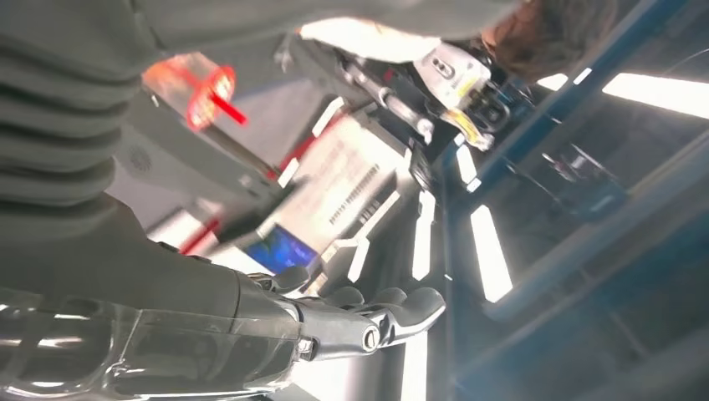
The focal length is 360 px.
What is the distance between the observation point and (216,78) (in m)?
0.461

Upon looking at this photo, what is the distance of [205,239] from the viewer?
1.349 meters

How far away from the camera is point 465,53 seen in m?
1.863

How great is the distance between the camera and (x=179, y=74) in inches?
18.10
